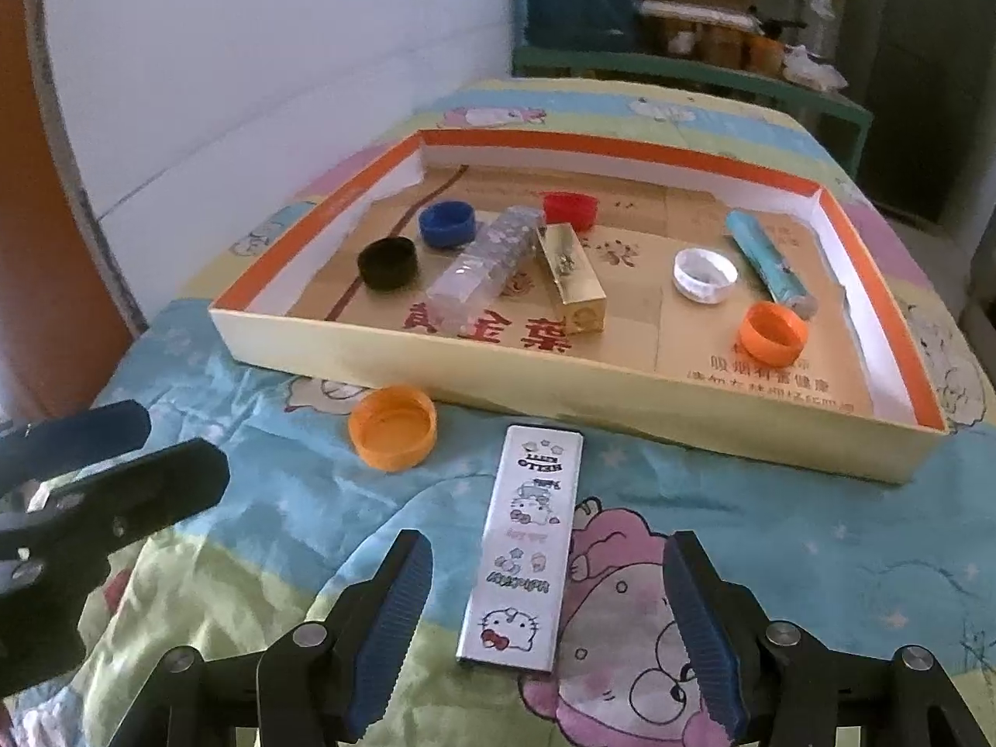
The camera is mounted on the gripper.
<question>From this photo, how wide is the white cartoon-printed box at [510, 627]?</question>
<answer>2.4 centimeters</answer>
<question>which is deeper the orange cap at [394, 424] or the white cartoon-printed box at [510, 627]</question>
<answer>the orange cap</answer>
